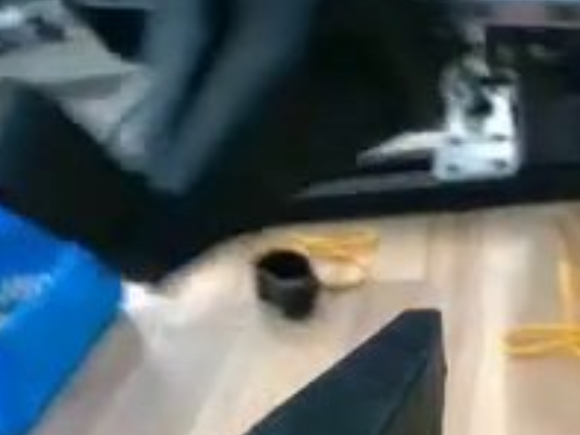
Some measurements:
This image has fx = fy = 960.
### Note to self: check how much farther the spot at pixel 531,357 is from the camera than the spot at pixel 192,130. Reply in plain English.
Something like 21.5 centimetres.

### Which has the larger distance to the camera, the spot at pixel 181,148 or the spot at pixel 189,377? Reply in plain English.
Farther: the spot at pixel 189,377

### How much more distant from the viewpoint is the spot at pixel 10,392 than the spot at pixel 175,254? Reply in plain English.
The spot at pixel 10,392 is 23.0 centimetres farther back.

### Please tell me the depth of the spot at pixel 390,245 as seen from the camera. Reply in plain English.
56.0 centimetres from the camera.

